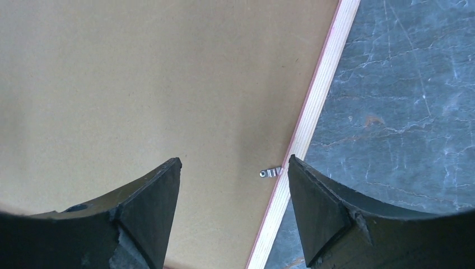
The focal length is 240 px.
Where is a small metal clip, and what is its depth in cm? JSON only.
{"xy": [271, 172], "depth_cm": 24.6}
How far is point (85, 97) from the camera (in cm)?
24.7
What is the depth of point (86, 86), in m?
0.25
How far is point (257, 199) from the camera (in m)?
0.25
